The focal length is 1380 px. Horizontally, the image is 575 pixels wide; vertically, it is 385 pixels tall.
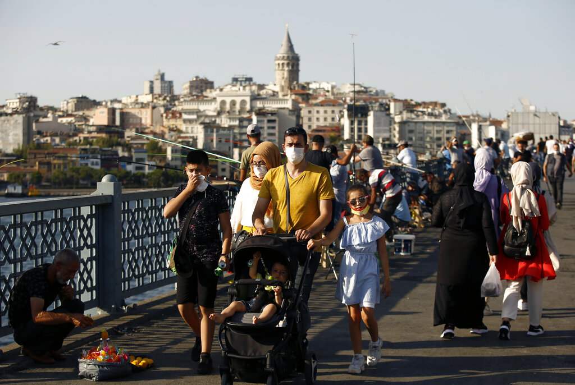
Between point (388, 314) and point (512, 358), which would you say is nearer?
point (512, 358)

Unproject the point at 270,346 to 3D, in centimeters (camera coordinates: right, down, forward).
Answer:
(-10, 98, 873)

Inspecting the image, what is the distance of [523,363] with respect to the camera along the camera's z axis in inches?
419

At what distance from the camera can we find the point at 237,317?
8.95 metres

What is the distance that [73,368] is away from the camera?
10.2m

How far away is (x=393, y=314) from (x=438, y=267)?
1.44 metres

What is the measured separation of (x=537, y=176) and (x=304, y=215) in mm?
6354

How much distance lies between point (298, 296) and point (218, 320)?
2.33 feet

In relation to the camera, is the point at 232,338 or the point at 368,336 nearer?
the point at 232,338

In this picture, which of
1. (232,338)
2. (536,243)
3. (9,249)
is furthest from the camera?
(536,243)

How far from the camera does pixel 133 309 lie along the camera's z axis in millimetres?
13516

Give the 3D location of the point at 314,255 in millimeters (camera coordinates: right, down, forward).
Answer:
(191, 452, 9875)

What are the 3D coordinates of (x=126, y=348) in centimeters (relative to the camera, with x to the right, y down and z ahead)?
(-131, 127, 1123)

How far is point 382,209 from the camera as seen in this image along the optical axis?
2137cm

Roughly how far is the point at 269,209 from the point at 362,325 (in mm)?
2575

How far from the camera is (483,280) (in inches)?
481

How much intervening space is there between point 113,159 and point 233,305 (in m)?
5.15

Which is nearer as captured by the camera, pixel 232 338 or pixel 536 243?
pixel 232 338

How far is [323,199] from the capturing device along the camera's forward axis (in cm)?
998

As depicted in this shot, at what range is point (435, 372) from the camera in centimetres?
1020

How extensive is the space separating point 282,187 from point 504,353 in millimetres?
2506

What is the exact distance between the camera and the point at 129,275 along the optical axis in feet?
44.9

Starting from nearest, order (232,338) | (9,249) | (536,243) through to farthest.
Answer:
1. (232,338)
2. (9,249)
3. (536,243)
